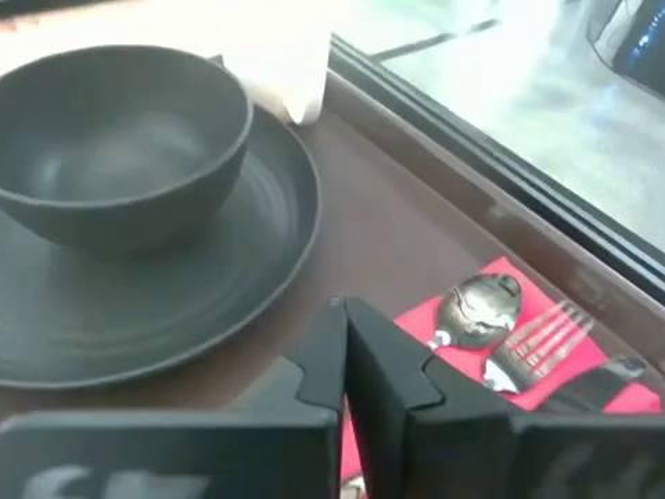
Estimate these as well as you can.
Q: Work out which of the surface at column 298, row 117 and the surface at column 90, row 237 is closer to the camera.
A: surface at column 90, row 237
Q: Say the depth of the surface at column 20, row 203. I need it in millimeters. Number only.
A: 190
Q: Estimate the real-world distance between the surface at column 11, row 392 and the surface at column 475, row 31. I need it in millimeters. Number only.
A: 3200
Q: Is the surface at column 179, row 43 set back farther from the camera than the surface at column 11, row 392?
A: Yes.
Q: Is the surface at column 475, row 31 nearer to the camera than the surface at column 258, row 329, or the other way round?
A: surface at column 258, row 329
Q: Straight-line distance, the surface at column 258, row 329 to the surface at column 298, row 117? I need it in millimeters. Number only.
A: 172
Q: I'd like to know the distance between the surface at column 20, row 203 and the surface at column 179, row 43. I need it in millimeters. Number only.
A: 340
